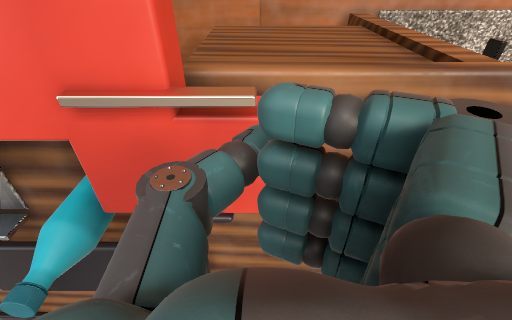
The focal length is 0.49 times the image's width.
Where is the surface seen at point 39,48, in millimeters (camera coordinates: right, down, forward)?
(-183, -94, 219)

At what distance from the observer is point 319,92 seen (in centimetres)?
10.2

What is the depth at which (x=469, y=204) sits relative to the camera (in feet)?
0.17

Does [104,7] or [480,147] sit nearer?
[480,147]

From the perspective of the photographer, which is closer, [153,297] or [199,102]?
[153,297]

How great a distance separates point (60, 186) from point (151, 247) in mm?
448

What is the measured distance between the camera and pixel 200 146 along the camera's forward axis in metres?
0.28

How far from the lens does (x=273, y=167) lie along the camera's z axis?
0.12 m

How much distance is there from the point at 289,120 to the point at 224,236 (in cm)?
43.8

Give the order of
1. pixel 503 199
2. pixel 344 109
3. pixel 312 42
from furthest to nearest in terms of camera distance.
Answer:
pixel 312 42 → pixel 344 109 → pixel 503 199

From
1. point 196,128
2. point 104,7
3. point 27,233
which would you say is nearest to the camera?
point 104,7

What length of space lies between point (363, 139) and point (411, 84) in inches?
11.56

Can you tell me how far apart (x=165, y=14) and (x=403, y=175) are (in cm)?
23.0

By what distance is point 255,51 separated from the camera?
0.55m

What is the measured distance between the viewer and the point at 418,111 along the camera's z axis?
0.283 ft

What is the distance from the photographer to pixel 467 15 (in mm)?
917

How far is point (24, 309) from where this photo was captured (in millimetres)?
259

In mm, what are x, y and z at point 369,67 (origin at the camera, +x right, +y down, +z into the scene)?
(141, -115, 323)

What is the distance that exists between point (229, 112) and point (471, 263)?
0.24 m

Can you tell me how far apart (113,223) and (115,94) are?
336 millimetres

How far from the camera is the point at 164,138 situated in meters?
0.27

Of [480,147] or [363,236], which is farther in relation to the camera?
[363,236]

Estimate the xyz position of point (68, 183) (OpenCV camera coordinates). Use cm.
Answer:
(-30.8, 3.9, 42.6)
